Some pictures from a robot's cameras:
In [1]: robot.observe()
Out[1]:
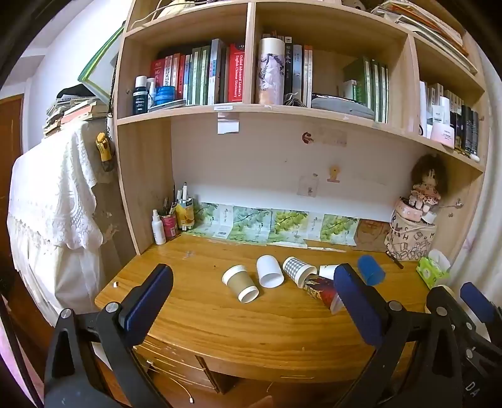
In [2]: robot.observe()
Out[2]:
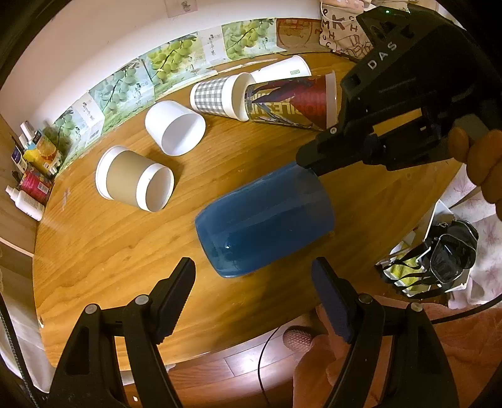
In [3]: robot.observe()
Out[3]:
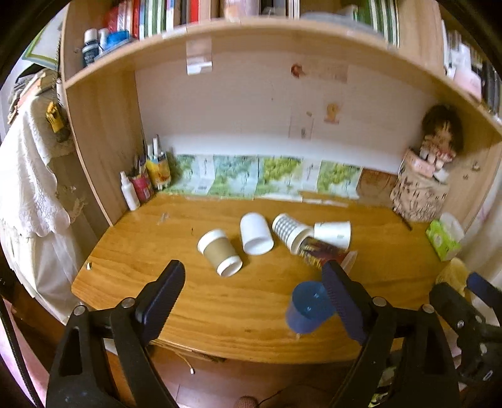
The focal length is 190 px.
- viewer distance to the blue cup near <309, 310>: 24 cm
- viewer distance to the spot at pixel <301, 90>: 46 cm
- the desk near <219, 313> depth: 32 cm
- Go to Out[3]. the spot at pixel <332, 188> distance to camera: 63 cm
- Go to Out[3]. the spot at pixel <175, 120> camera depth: 55 cm
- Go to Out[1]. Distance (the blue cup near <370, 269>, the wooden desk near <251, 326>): 39 cm
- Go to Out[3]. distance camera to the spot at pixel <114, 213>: 49 cm
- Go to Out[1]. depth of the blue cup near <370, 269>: 49 cm
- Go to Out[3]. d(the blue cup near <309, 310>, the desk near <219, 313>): 17 cm
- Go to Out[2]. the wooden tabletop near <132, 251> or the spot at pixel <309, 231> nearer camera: the spot at pixel <309, 231>
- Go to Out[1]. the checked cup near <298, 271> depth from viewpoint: 48 cm
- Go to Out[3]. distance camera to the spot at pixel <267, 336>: 29 cm
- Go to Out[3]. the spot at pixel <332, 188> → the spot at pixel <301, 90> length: 35 cm
